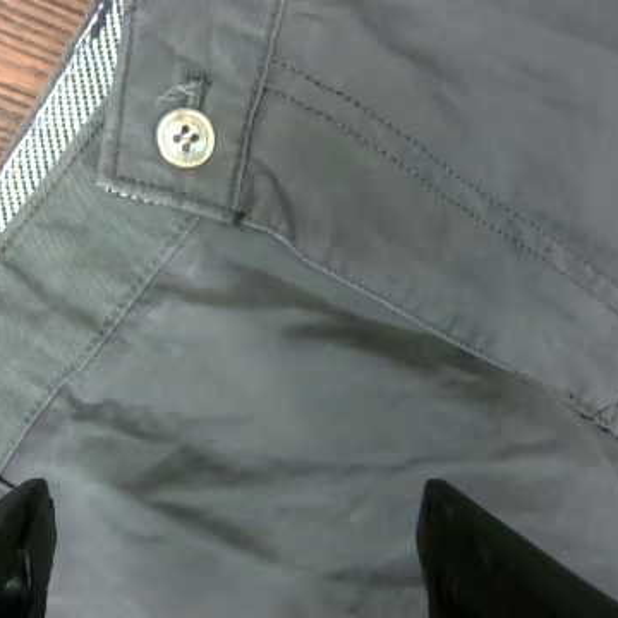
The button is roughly 0.016 m across.
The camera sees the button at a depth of 0.151 m.
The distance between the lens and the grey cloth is 0.188 m.
